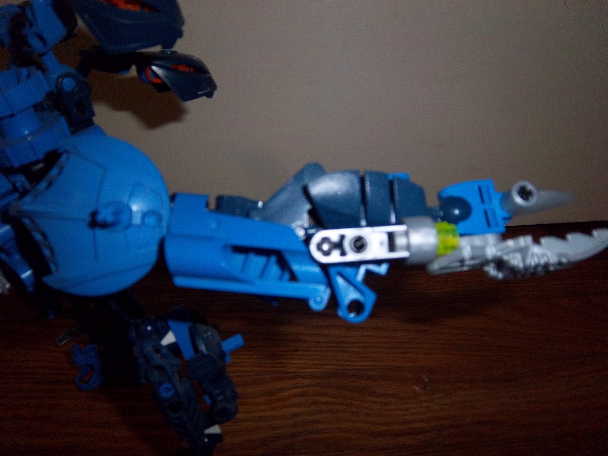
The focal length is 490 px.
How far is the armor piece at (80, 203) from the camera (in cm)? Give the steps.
Edges: (91, 129), (91, 296)
Real size ≈ 4.8 cm
Size in pixels = 296 - 129 = 167 px
Distance from the camera = focal length × real size / size in pixels = 490 × 4.8 / 167 = 14.1 cm
